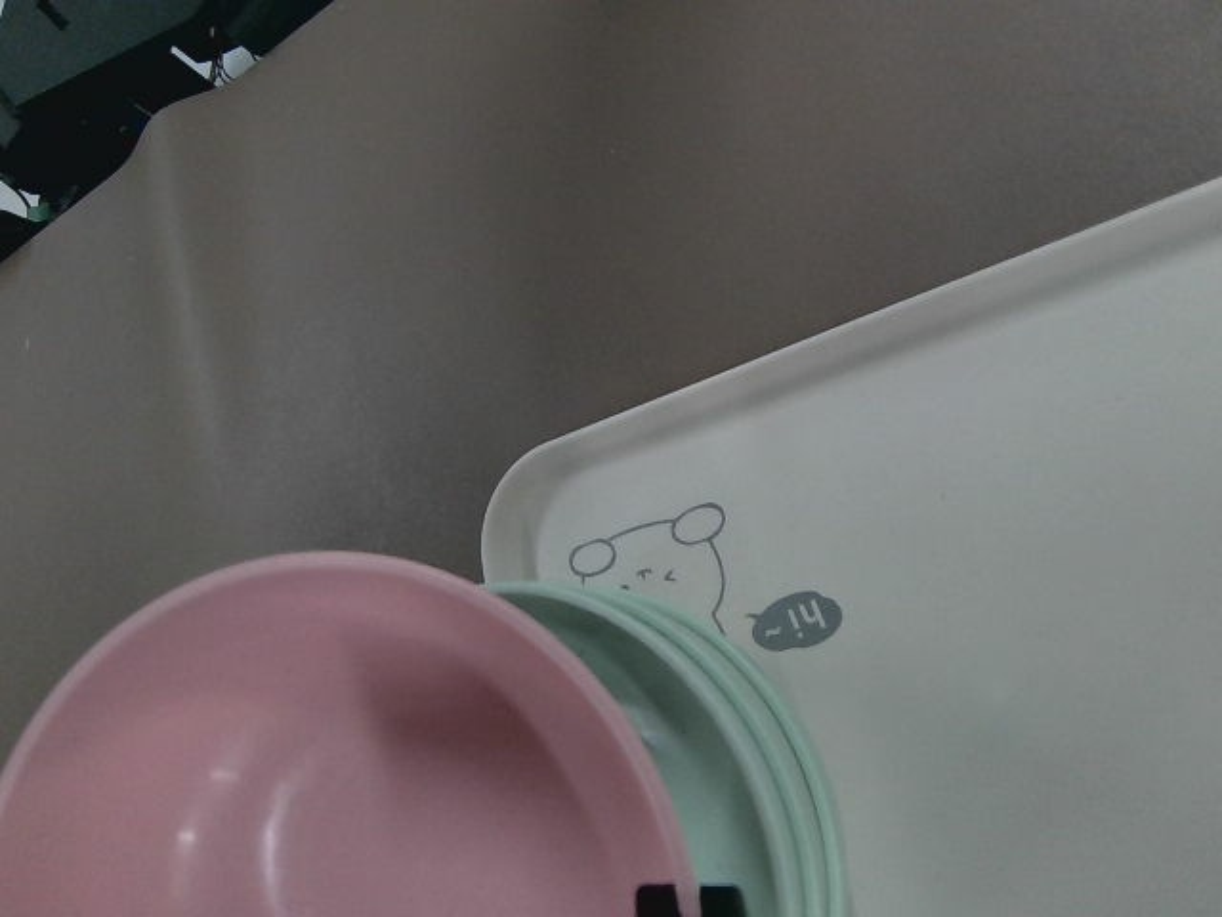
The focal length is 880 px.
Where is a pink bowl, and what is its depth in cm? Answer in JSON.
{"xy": [316, 734], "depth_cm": 19.6}
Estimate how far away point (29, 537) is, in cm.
49.6
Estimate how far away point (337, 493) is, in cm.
37.8
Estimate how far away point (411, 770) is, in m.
0.194
